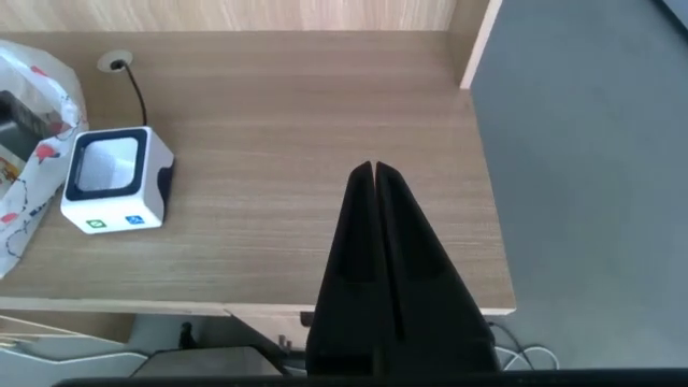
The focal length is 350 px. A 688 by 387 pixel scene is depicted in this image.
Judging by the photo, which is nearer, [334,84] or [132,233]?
[132,233]

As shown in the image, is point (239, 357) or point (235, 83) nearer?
point (235, 83)

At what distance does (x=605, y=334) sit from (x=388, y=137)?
995 millimetres

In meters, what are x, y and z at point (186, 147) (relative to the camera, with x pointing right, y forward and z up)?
(-0.220, 0.494, 0.062)

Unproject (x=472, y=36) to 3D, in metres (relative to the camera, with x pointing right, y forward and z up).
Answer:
(0.189, 0.513, 0.228)

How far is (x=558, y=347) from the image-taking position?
0.995m

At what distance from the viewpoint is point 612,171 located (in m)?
1.333

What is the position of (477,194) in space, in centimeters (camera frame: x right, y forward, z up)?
(18.2, 47.5, -0.3)

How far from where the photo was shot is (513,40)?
1.624 meters

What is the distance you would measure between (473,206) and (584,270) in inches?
36.23

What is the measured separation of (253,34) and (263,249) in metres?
0.398

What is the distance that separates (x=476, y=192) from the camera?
475 millimetres

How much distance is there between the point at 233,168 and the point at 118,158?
0.134 meters

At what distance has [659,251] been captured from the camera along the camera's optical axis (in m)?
1.159

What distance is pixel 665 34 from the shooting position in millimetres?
1553

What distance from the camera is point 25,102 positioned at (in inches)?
16.50

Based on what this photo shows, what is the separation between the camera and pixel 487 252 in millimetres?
436

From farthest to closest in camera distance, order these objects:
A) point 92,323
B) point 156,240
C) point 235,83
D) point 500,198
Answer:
point 500,198 → point 92,323 → point 235,83 → point 156,240

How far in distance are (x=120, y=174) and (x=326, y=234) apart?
0.250m

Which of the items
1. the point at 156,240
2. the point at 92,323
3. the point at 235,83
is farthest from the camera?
the point at 92,323

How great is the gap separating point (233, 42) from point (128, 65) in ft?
0.578

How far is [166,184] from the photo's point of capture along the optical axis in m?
0.451

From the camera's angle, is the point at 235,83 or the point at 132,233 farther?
the point at 235,83
